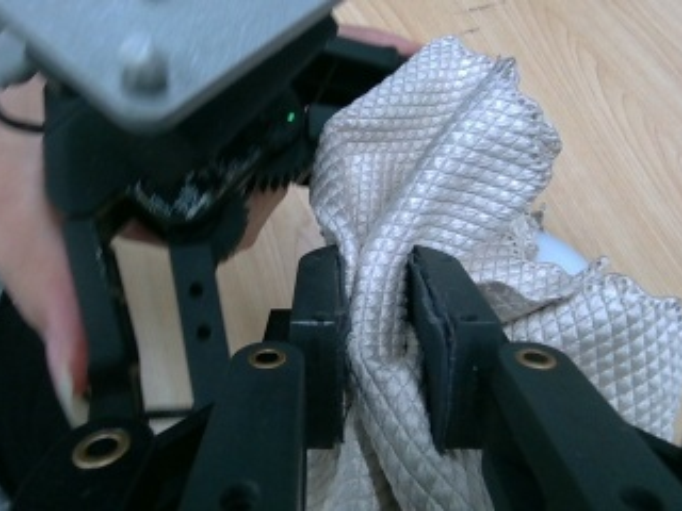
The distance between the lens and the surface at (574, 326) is 9.0cm.
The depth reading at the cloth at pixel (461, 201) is 9.2cm.
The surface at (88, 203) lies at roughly 9.8cm from the camera.
